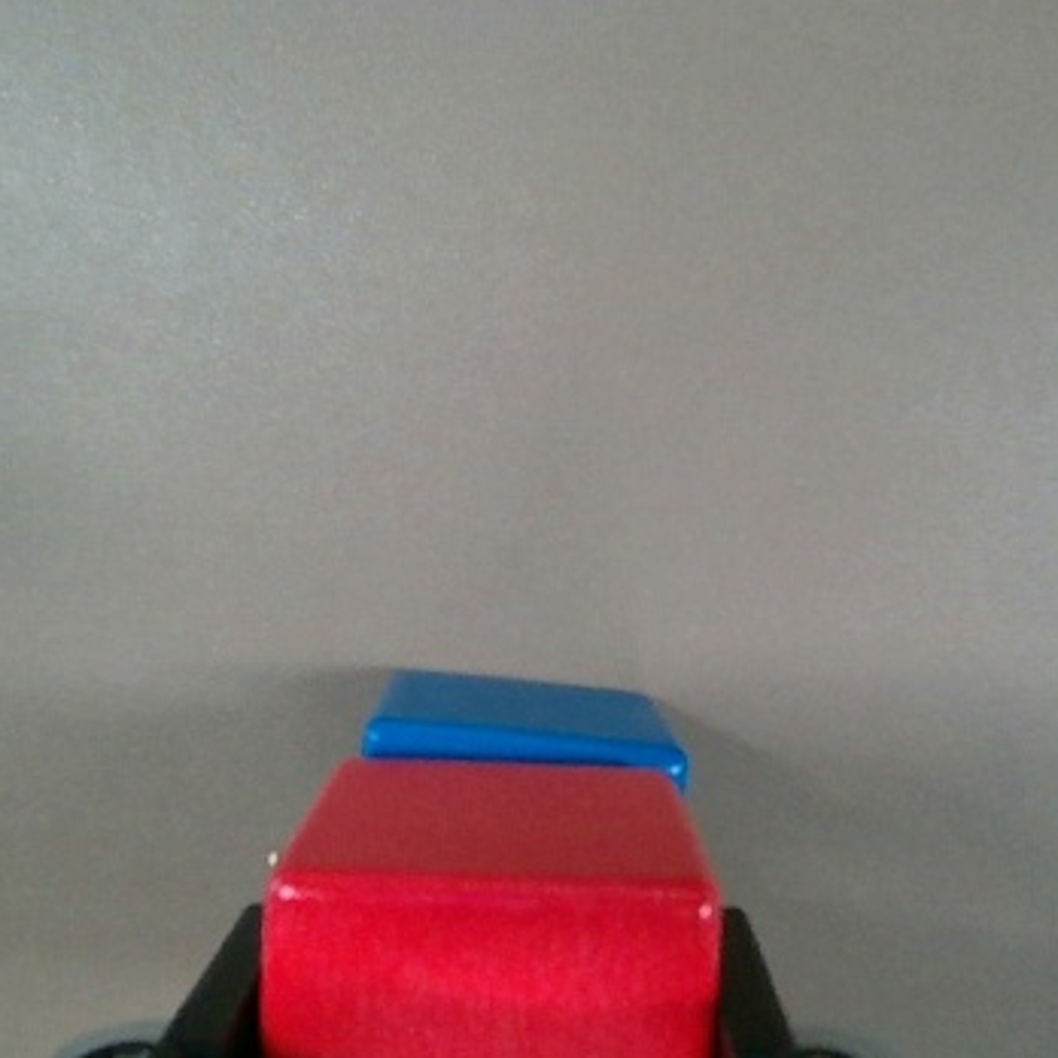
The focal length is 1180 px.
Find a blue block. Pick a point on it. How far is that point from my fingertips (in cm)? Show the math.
Where the fingertips would meet: pixel (504, 974), depth ≈ 16.4 cm
Blue block: pixel (521, 728), depth ≈ 18.5 cm
Ahead = object depth - fingertip depth = 18.5 - 16.4 = 2.1 cm
Right of the fingertips ≈ 0.1 cm
Down from the fingertips ≈ -3.1 cm
Distance = √(ahead² + right² + down²) = √(2.1² + 0.1² + (-3.1)²) = 3.7 cm
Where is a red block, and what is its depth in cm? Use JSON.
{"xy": [490, 1032], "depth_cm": 12.7}
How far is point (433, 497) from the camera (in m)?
0.222
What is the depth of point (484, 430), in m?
0.222
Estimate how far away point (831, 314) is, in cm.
22.4
